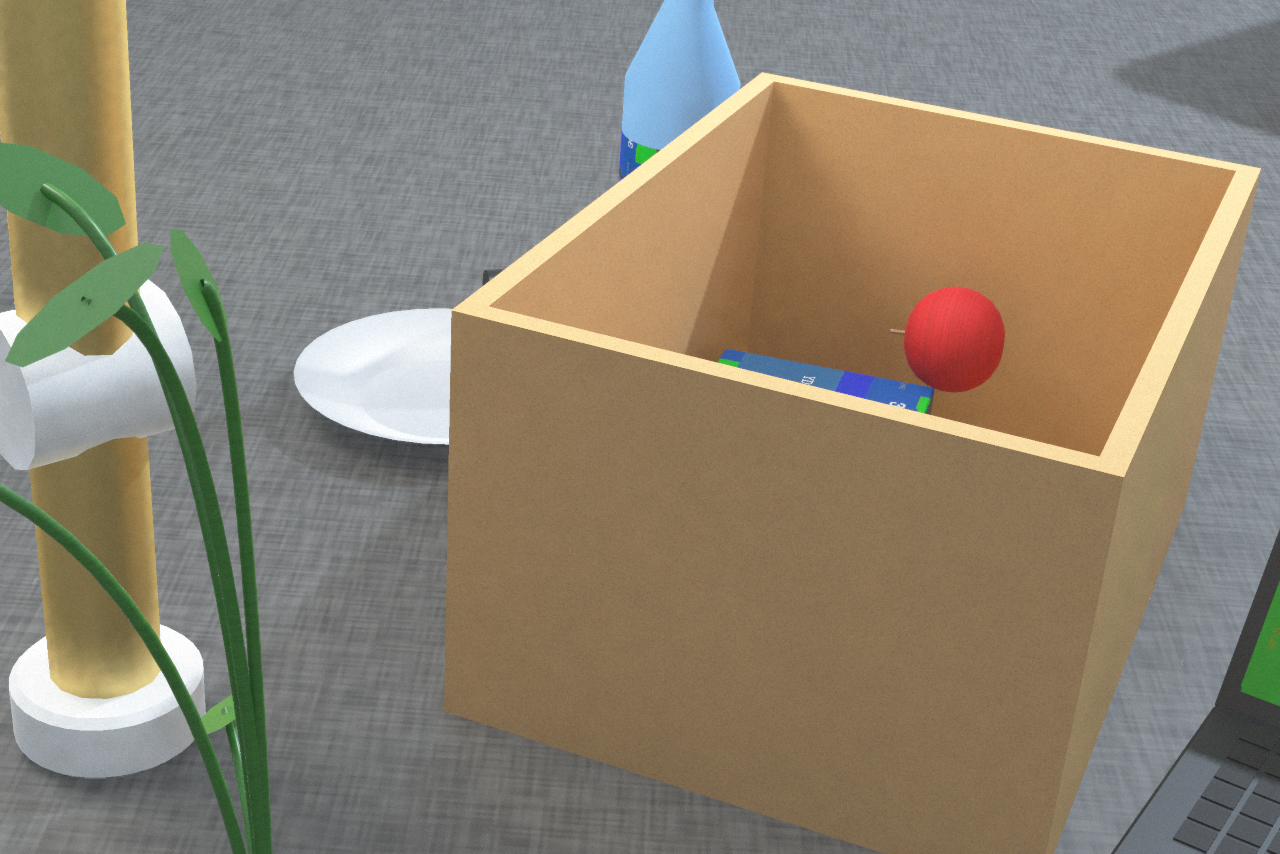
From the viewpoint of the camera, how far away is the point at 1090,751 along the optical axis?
0.96 metres

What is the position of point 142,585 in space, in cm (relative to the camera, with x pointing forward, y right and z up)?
(89.1, -22.7, -7.2)

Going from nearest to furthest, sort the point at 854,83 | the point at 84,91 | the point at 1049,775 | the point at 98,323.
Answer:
the point at 98,323
the point at 84,91
the point at 1049,775
the point at 854,83

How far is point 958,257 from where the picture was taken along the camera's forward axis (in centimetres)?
118.0

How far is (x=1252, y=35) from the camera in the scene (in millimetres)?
2127

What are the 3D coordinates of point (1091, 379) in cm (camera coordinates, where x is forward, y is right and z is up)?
(117.8, 27.3, 2.9)

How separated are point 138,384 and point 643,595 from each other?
24.3cm

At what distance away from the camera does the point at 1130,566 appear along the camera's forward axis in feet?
2.99

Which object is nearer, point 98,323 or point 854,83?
point 98,323

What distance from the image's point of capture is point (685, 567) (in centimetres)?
87.3

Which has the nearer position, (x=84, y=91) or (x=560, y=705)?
(x=84, y=91)

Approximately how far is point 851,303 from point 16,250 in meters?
0.57

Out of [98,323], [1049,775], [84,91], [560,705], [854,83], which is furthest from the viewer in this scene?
[854,83]

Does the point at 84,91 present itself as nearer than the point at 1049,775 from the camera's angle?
Yes

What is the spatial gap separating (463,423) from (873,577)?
0.20 m

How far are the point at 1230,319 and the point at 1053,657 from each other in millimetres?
712

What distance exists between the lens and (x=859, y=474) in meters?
0.82

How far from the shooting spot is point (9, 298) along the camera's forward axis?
4.440 feet

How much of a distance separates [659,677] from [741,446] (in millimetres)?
134

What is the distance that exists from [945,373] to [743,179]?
171mm

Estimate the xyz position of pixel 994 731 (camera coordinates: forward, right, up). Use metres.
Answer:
(0.844, 0.153, -0.132)

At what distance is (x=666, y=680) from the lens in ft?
2.97

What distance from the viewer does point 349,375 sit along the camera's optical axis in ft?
4.15
